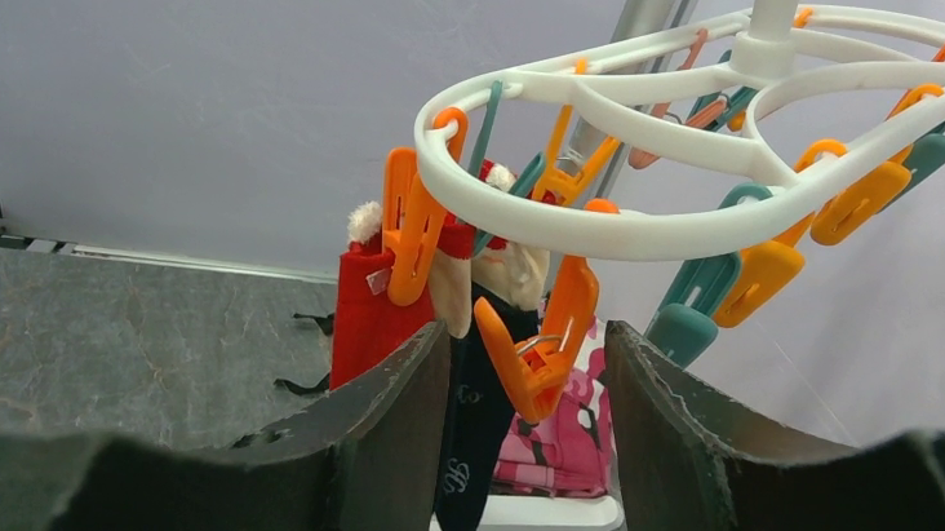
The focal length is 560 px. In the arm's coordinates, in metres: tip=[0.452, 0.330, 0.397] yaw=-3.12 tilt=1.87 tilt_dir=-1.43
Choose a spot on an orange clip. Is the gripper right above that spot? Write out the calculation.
Orange clip: pixel (533, 363)
Where the gripper would land: (527, 330)
Offset right in the picture ≈ 0.006 m
Offset up in the picture ≈ 0.002 m
Picture right, in the arm's axes = (cos(yaw), sin(yaw)) = (cos(-3.12), sin(-3.12)) = (-1.000, -0.022)
Picture up, in the arm's axes = (-sin(yaw), cos(yaw)) = (0.022, -1.000)
Move = offset right * picture right + offset up * picture up = 0.006 * (-1.000, -0.022) + 0.002 * (0.022, -1.000) = (-0.006, -0.002) m
Target = tip + move = (0.452, 0.330) + (-0.006, -0.002) = (0.446, 0.328) m
Distance to move = sqrt((-0.006)^2 + (-0.002)^2) = 0.006 m
Lined up (within 0.02 m)? 0.006 < 0.02, so yes
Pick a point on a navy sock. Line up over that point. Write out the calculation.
Navy sock: pixel (484, 411)
Where the gripper would land: (527, 330)
Offset right in the picture ≈ 0.026 m, ignoring height (the point only appears left of the landing spot because of the viewpoint)
Offset up in the picture ≈ 0.105 m, ignoring height (the point only appears below the landing spot because of the viewpoint)
Picture right, in the arm's axes = (cos(yaw), sin(yaw)) = (cos(-3.12), sin(-3.12)) = (-1.000, -0.022)
Picture up, in the arm's axes = (-sin(yaw), cos(yaw)) = (0.022, -1.000)
Move = offset right * picture right + offset up * picture up = 0.026 * (-1.000, -0.022) + 0.105 * (0.022, -1.000) = (-0.024, -0.106) m
Target = tip + move = (0.452, 0.330) + (-0.024, -0.106) = (0.428, 0.224) m
Distance to move = sqrt((-0.024)^2 + (-0.106)^2) = 0.109 m
Lined up before moving (within 0.02 m)? 0.109 >= 0.02, so no
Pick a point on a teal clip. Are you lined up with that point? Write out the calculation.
Teal clip: pixel (529, 178)
Where the gripper would land: (527, 330)
Offset right in the picture ≈ -0.001 m
Offset up in the picture ≈ 0.096 m
Picture right, in the arm's axes = (cos(yaw), sin(yaw)) = (cos(-3.12), sin(-3.12)) = (-1.000, -0.022)
Picture up, in the arm's axes = (-sin(yaw), cos(yaw)) = (0.022, -1.000)
Move = offset right * picture right + offset up * picture up = -0.001 * (-1.000, -0.022) + 0.096 * (0.022, -1.000) = (0.003, -0.096) m
Target = tip + move = (0.452, 0.330) + (0.003, -0.096) = (0.455, 0.234) m
Distance to move = sqrt(0.003^2 + (-0.096)^2) = 0.096 m
Lined up (within 0.02 m)? 0.096 >= 0.02, so no
